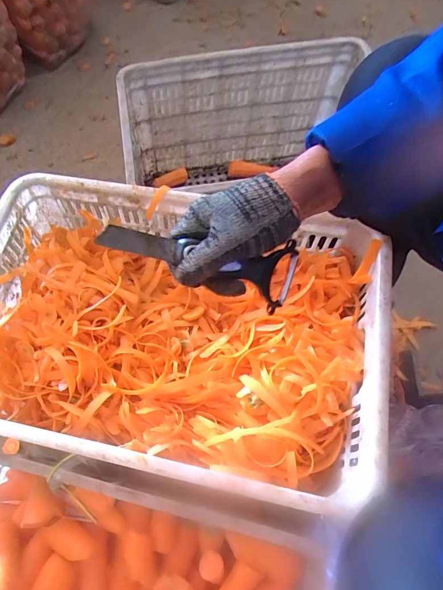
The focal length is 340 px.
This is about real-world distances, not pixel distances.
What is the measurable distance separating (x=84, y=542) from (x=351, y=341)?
0.478 m

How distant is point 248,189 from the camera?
31.6 centimetres

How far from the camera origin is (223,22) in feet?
4.681

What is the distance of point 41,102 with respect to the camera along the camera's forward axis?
1.242 m

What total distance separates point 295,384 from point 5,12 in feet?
4.991

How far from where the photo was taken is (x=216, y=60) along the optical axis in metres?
0.819

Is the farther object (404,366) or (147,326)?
(404,366)

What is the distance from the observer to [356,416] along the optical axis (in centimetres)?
46.3

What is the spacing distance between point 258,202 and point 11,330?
1.486ft

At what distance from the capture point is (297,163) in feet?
1.081

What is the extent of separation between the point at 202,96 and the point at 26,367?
0.718 meters

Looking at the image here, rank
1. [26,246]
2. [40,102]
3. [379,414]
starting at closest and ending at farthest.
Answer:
[379,414]
[26,246]
[40,102]

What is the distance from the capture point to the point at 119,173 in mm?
1191

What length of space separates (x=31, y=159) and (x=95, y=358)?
92.8cm

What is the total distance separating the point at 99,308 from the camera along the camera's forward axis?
56.1cm

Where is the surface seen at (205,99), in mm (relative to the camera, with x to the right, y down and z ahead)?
(-45, -437, 887)

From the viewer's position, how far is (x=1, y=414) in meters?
0.550

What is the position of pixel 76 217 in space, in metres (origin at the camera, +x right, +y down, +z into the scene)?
(-0.280, -0.142, 0.666)

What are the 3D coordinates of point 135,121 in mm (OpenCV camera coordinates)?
(-212, -400, 886)

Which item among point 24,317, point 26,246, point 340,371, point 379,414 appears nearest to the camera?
point 379,414

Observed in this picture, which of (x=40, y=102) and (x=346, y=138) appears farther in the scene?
(x=40, y=102)

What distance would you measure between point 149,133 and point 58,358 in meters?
0.663

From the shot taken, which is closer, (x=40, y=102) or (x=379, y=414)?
(x=379, y=414)
